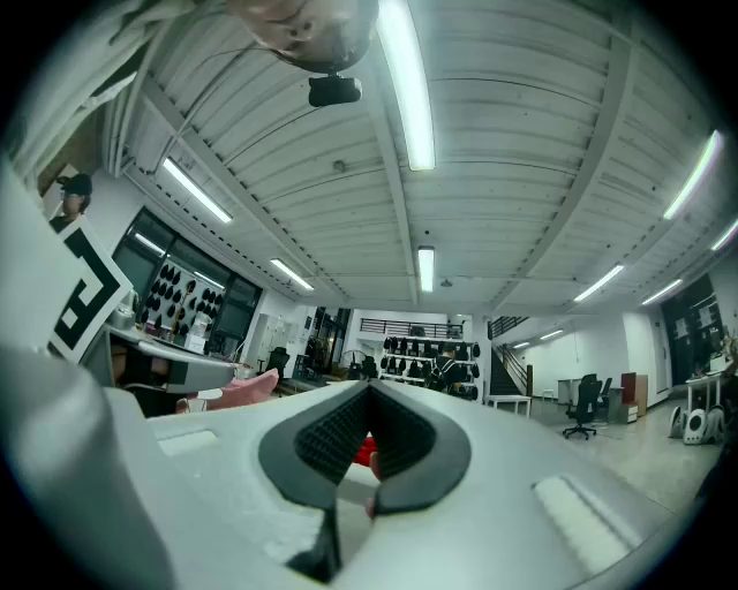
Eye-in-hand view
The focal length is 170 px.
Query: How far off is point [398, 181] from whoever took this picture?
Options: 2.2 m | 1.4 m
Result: 1.4 m
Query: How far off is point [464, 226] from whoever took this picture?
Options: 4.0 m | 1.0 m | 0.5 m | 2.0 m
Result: 2.0 m
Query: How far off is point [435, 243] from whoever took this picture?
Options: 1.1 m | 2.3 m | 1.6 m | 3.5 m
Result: 2.3 m
